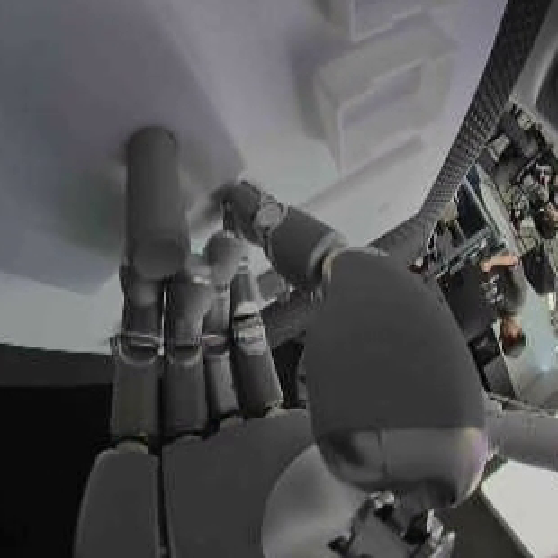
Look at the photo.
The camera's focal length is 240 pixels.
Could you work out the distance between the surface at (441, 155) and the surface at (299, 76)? About 17.7cm
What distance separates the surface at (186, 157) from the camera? About 8.1cm
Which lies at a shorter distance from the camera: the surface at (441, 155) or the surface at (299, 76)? The surface at (299, 76)
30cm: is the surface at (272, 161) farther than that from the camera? No
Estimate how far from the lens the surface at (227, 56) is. About 6.8cm
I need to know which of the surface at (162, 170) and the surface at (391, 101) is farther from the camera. The surface at (391, 101)
